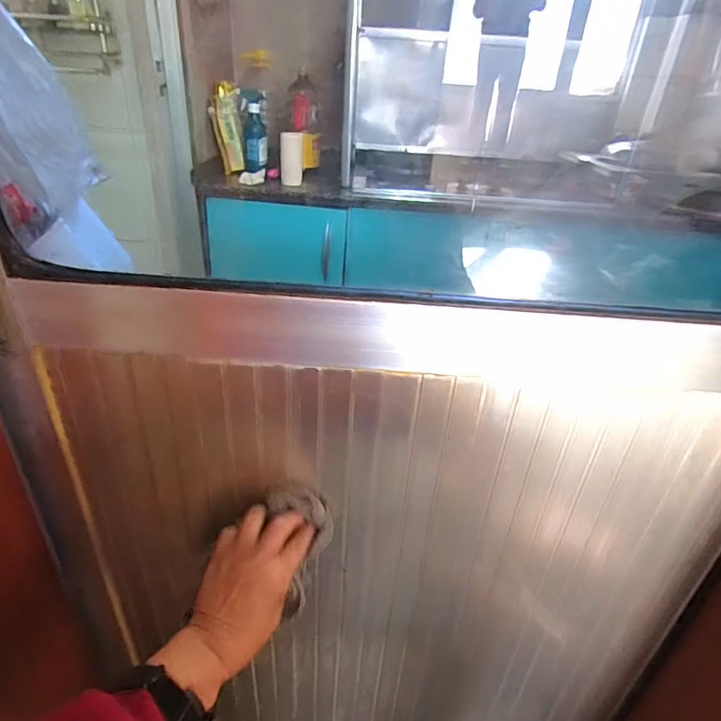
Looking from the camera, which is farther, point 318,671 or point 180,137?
point 180,137

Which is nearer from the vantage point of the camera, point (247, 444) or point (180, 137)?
point (247, 444)

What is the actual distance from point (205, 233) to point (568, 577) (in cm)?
126.5

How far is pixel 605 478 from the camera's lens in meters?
0.473

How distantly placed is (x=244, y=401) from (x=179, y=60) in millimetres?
1147

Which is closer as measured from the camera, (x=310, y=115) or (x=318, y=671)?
(x=318, y=671)

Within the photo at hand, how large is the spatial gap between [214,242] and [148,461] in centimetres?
107.1

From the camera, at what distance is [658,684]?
601mm

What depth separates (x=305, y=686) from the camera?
66.4cm

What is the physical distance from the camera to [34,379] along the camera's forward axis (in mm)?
423

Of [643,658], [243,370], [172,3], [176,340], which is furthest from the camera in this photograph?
[172,3]

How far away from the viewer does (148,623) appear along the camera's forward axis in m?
0.586

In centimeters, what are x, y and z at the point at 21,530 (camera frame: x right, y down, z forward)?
(-31.2, 15.6, 43.6)

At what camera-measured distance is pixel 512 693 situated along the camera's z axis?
0.675 m

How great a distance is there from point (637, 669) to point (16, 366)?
0.807 meters

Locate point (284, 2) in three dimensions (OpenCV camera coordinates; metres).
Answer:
(-0.266, -1.243, 1.684)

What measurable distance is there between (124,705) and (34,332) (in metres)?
0.293

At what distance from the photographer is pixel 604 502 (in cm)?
49.0

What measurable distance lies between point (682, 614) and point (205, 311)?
861mm

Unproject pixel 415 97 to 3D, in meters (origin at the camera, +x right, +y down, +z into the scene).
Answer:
(0.189, -0.908, 1.677)

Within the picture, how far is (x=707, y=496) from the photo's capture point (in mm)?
480

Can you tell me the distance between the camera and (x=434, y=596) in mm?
567

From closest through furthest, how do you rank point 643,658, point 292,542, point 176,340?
1. point 292,542
2. point 643,658
3. point 176,340
